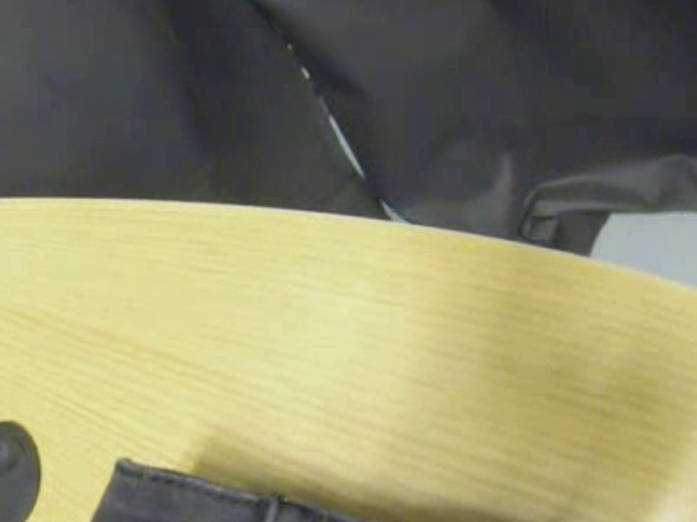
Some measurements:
Input: How far off is pixel [509, 452] from whoever took this picture? I need it in inches. No need to be exact. Say it as you would aloud.
Output: six inches
Input: Are the camera and pixel [39, 166] separated by more than 8 inches? Return a boolean.
Output: true
Input: From the camera, how far is pixel [29, 357]? I need it in inches. No need to be exact. Say it as you would aloud.
Output: nine inches
Input: How far away from the viewer does pixel [249, 192] sit? I need it in inches. No need to be exact. Say it as you would aloud.
Output: twenty-three inches
Input: Pixel [462, 208] is it farther from camera than pixel [74, 273]? Return a boolean.
Output: true
Input: please estimate depth for pixel [122, 289]
I need it in inches. No need to be exact. Say it as you would aloud.
Output: nine inches
